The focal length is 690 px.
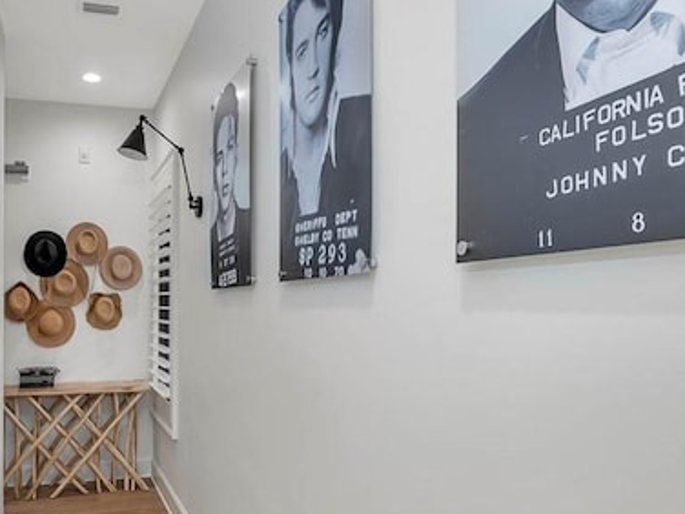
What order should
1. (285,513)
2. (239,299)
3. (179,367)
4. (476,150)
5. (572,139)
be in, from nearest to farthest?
(572,139) → (476,150) → (285,513) → (239,299) → (179,367)

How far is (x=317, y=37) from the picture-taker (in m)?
1.81

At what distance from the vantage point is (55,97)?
466 centimetres

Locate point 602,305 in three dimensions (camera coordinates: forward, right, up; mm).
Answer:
(892, 325, -61)

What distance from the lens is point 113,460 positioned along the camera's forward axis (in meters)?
4.64

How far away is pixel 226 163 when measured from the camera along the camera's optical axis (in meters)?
2.73

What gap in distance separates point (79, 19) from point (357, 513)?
293 cm

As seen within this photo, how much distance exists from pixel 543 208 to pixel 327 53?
948mm

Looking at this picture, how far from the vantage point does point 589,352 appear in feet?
2.99

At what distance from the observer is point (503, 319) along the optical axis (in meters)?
1.08

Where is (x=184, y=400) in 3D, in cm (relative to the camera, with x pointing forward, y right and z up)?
(365, -85, -77)

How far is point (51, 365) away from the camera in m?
4.59

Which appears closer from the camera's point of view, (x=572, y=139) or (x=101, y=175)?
(x=572, y=139)

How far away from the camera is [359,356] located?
61.7 inches

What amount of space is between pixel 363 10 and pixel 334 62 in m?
0.18

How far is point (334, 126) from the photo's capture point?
5.52 feet

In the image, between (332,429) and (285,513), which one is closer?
(332,429)

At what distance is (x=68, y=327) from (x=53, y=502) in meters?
1.14

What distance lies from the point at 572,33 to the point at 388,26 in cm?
61

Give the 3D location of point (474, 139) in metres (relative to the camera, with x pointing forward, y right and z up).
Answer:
(1.12, 0.21, 0.19)

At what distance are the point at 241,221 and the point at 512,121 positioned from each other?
5.27 ft

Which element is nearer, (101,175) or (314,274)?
(314,274)

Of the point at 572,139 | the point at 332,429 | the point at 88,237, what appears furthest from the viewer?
the point at 88,237
